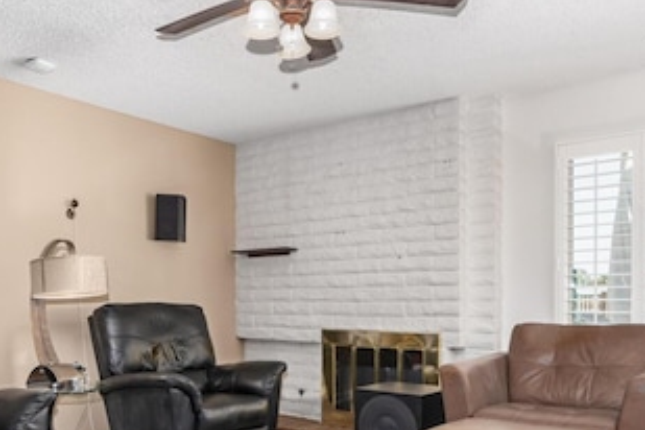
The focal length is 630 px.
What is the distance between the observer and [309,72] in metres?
3.91

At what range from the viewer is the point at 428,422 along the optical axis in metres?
3.55

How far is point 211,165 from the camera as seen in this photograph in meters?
5.29

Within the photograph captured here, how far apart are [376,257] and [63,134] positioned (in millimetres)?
2328

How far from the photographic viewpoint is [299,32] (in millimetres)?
2300

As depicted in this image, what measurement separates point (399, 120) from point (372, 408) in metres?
2.07

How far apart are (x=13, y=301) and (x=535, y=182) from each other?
3.39 meters

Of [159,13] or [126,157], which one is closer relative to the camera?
[159,13]

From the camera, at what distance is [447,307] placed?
14.2ft

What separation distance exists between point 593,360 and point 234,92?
8.66 ft

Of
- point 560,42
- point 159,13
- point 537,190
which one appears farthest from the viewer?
point 537,190

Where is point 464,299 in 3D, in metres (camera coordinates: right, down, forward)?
(0.94, 0.58, 4.33)

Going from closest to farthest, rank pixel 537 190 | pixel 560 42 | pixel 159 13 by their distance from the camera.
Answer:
pixel 159 13
pixel 560 42
pixel 537 190

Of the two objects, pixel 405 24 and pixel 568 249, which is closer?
pixel 405 24

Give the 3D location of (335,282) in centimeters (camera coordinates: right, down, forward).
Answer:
(8, 53, 487)

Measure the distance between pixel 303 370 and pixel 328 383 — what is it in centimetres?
26

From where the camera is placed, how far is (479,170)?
444 centimetres

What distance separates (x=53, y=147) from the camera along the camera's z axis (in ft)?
13.2

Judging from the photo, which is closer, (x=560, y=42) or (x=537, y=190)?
(x=560, y=42)

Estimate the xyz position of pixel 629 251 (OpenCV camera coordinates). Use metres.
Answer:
(1.78, 0.24, 3.93)

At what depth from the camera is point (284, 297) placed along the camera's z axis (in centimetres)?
511

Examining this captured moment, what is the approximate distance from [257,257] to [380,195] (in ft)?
3.98

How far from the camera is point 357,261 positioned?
4768mm
